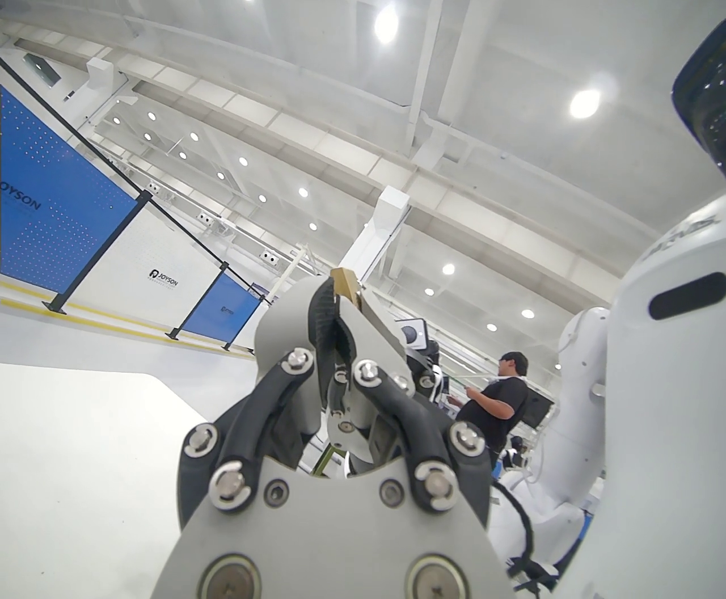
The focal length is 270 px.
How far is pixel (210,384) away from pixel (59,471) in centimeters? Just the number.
268

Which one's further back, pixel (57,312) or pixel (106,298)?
pixel (106,298)

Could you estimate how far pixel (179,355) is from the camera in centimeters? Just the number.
282

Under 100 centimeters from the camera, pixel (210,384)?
Nope.

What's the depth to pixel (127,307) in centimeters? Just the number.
250

